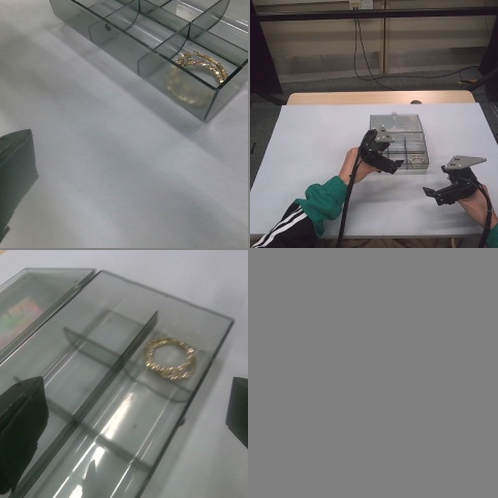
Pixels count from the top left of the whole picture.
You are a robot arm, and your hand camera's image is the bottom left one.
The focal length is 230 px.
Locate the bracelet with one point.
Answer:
[174,372]

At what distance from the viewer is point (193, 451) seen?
162mm

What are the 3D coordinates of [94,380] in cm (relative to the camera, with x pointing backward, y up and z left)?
(-19.2, -0.6, 2.5)

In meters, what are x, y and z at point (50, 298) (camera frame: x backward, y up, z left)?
(-0.251, 0.086, 0.084)

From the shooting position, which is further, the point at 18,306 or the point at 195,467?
the point at 18,306

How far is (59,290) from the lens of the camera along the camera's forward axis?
0.842 feet

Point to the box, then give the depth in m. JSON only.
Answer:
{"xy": [205, 314], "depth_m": 0.233}

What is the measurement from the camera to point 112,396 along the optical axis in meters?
0.18

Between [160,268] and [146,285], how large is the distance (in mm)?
36

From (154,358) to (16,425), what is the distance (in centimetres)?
15.0

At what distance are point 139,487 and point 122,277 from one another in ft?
0.73

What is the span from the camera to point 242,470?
6.11 inches

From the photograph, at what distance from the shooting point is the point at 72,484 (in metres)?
0.15

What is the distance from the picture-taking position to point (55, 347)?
0.21m

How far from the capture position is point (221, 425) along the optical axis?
0.17m

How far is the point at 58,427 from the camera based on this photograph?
0.17 meters

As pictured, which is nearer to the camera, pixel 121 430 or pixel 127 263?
pixel 121 430

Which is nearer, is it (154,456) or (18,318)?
(154,456)

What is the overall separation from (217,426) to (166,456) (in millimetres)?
46
